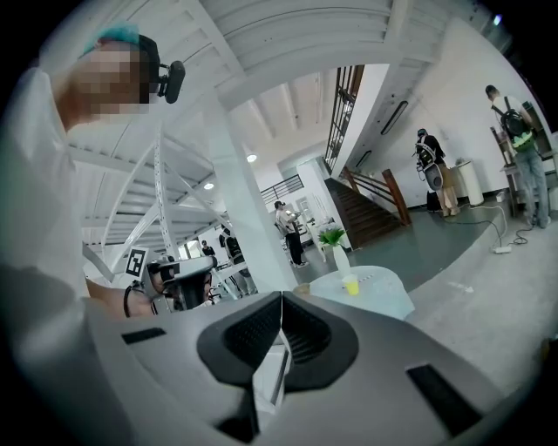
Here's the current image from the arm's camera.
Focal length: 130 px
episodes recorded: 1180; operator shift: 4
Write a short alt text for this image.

Fisheye view past a gripper's dark jaws into a white hall with people, a staircase and a small table with a plant.

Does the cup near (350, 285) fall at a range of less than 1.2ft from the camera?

no

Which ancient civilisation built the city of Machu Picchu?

Machu Picchu was built by the Inca.

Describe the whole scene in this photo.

A wide fisheye view shows a bright, white-walled indoor space with a high ceiling, beams and a staircase. Several people are standing around, some wearing gear on their backs, and a person in white with a blurred face is close to the camera on the left. Dark gripper jaws are at the bottom, with a small light-coloured table holding a plant beyond them.

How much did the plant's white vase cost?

The photo can't show what the vase cost, so I can't tell.

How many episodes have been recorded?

1180 episodes

